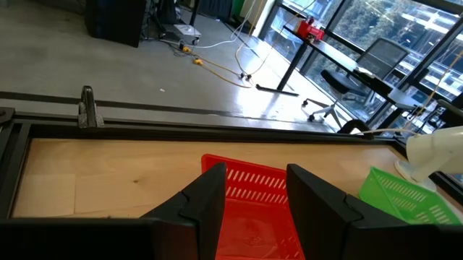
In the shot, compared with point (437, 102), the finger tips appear lower.
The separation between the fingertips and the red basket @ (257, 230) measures 195 millimeters.
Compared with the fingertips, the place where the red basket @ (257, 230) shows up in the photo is lower.
